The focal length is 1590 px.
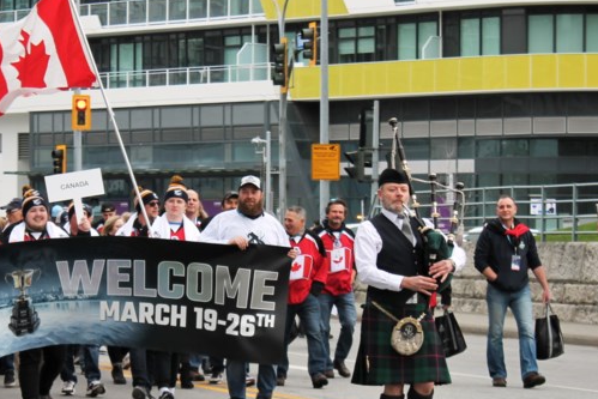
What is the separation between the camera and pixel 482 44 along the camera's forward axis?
197 ft

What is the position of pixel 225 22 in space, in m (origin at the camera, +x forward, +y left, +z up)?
(65.80, 3.01, 7.30)

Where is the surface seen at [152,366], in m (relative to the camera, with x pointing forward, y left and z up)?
(15.71, 1.45, -1.65)

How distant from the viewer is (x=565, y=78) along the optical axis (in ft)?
192

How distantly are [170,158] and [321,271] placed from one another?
4943cm

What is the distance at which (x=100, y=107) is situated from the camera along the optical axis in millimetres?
71719

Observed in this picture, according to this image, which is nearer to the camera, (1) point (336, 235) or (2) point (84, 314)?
(2) point (84, 314)

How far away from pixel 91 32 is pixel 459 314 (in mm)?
39748

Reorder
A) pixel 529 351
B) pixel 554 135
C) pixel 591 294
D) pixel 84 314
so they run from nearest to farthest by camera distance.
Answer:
pixel 84 314, pixel 529 351, pixel 591 294, pixel 554 135

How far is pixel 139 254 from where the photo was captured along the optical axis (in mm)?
14454

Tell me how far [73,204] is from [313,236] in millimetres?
2745

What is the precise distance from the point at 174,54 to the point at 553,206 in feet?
126

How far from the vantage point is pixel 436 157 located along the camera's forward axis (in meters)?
60.5

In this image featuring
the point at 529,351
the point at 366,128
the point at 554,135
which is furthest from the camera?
the point at 554,135

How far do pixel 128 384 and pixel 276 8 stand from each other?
154 ft

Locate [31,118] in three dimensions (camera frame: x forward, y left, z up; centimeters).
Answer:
(7195, 1213, 371)

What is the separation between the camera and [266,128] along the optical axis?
168 feet

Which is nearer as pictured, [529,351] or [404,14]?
[529,351]

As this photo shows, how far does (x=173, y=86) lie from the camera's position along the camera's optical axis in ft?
220

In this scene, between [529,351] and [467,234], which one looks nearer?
[529,351]

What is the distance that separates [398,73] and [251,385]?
44.6 m

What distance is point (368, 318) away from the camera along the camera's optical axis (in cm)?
1106

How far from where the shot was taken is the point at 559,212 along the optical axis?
32822 millimetres
